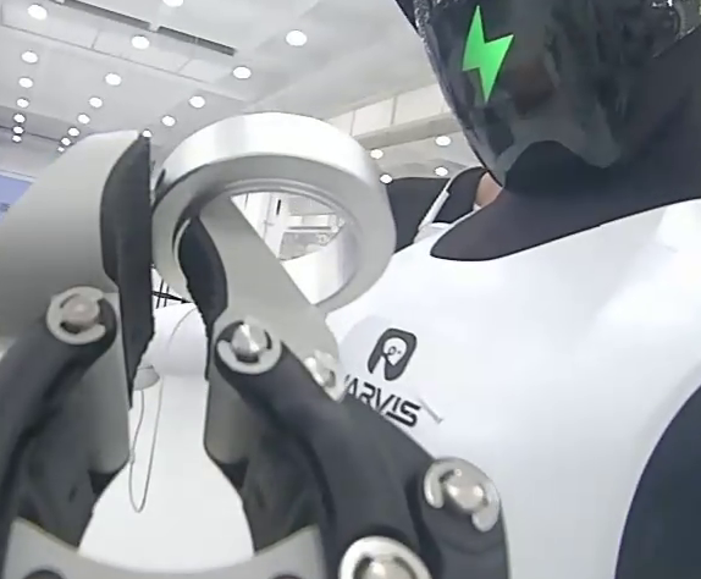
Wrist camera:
Query: How far off is pixel (302, 324) from whoever took this picture?
Result: Approximately 10.1 cm.
Query: How much further from the camera does pixel (308, 93) appear to be than pixel (689, 4)?
Result: Approximately 781.1 cm.
Query: From this vantage point, how far off is pixel (342, 50)?
Result: Approximately 751.8 cm.
Query: What's the distance to pixel (426, 133) from the camera position?
Result: Approximately 743.0 cm.
Query: How far is it from pixel (342, 50) over to pixel (689, 4)?
Result: Approximately 769.0 cm.
Query: Depth to pixel (501, 141), please.
Result: Approximately 44.8 cm.
Query: Tell me if pixel (575, 439) is beyond 20 cm from the camera. (Y/N)
Result: Y.
